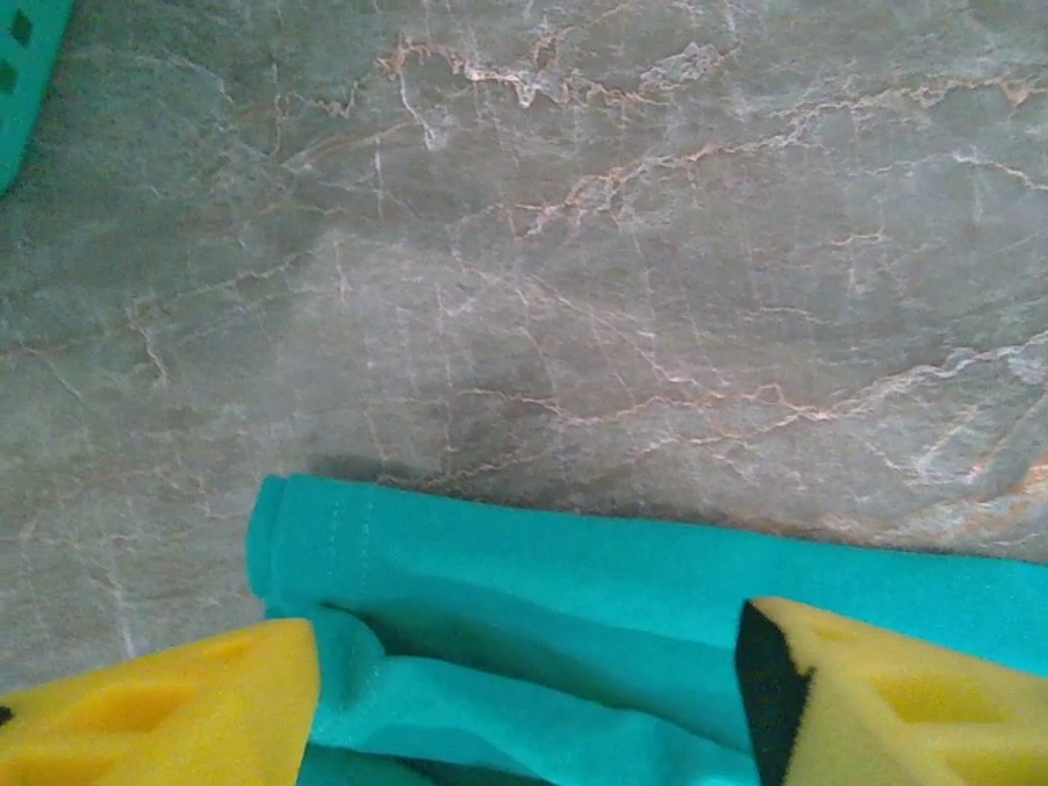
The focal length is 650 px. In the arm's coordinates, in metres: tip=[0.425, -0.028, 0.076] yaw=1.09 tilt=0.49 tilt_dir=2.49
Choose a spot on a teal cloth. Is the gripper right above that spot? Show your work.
Teal cloth: pixel (503, 645)
Spot straight below the gripper: (509, 569)
Error right in the picture ≈ -0.001 m
Error up in the picture ≈ -0.017 m
Picture right, in the arm's axes = (cos(yaw), sin(yaw)) = (cos(1.09), sin(1.09)) = (0.462, 0.887)
Picture up, in the arm's axes = (-sin(yaw), cos(yaw)) = (-0.887, 0.462)
Move = error right · picture right + error up · picture up = -0.001 · (0.462, 0.887) + (-0.017) · (-0.887, 0.462) = (0.015, -0.009) m
New position = tip + move = (0.425, -0.028) + (0.015, -0.009) = (0.440, -0.037) m
Distance to move = √(0.015² + (-0.009)²) = 0.017 m
Lined up (within 0.02 m)? 0.017 < 0.02, so yes
